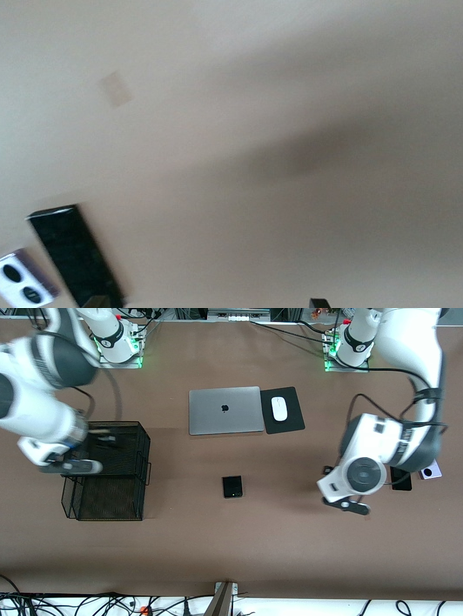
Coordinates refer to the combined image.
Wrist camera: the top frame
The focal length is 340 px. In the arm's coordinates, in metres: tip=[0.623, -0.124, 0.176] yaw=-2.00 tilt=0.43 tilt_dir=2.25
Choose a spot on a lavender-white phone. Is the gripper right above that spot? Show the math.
Lavender-white phone: pixel (20, 282)
Spot straight below the gripper: (259, 155)
Error right in the image ≈ -0.320 m
Error up in the image ≈ -0.199 m
Image right, in the arm's axes = (cos(yaw), sin(yaw)) = (cos(-2.00), sin(-2.00)) = (-0.416, -0.909)
Image up, in the arm's axes = (-sin(yaw), cos(yaw)) = (0.909, -0.416)
Move = error right × image right + error up × image up = -0.320 × (-0.416, -0.909) + (-0.199) × (0.909, -0.416) = (-0.048, 0.374) m
Target = tip + move = (0.623, -0.124) + (-0.048, 0.374) = (0.575, 0.250) m
Length of the move = √((-0.048)² + 0.374²) = 0.377 m
Lined up (within 0.02 m)? 0.377 ≥ 0.02, so no
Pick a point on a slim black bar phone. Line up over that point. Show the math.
Slim black bar phone: pixel (76, 256)
Spot straight below the gripper: (259, 155)
Error right in the image ≈ -0.226 m
Error up in the image ≈ -0.146 m
Image right, in the arm's axes = (cos(yaw), sin(yaw)) = (cos(-2.00), sin(-2.00)) = (-0.416, -0.909)
Image up, in the arm's axes = (-sin(yaw), cos(yaw)) = (0.909, -0.416)
Move = error right × image right + error up × image up = -0.226 × (-0.416, -0.909) + (-0.146) × (0.909, -0.416) = (-0.039, 0.266) m
Target = tip + move = (0.623, -0.124) + (-0.039, 0.266) = (0.584, 0.142) m
Length of the move = √((-0.039)² + 0.266²) = 0.269 m
Lined up before moving (within 0.02 m)? 0.269 ≥ 0.02, so no
